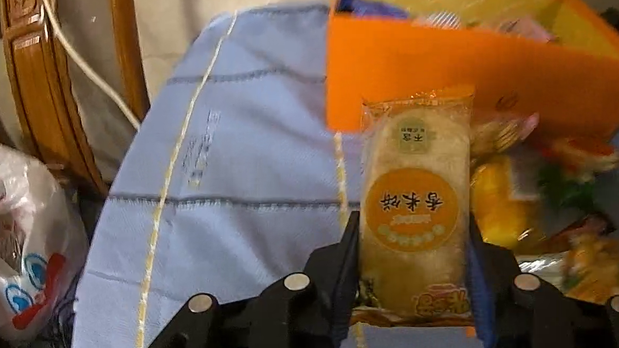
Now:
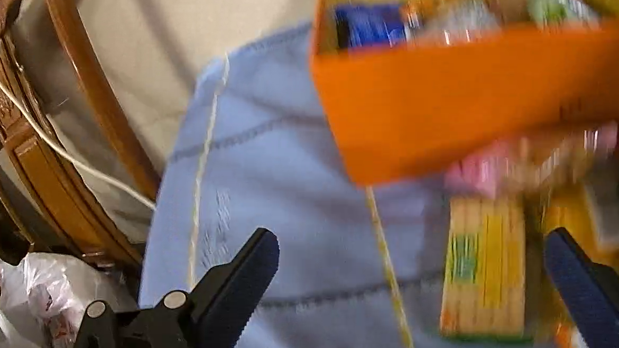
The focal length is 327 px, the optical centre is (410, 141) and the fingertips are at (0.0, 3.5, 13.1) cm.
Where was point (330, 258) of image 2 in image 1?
[296, 176]
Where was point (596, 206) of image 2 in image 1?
[514, 171]
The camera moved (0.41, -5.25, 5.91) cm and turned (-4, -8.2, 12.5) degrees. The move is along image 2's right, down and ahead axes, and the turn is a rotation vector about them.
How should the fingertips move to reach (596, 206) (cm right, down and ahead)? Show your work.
Same point in image 1: (514, 171)
Lens distortion: too large to triangulate
Depth by eye ≈ 16.4 cm
Right of the camera ≈ 10.7 cm
Down from the camera ≈ 3.8 cm
Offset = (right, down, depth) - fingertips = (10.7, 3.8, 16.4) - (0.0, 3.5, 13.1) = (10.7, 0.3, 3.3) cm
Is that point where the fingertips would close? no
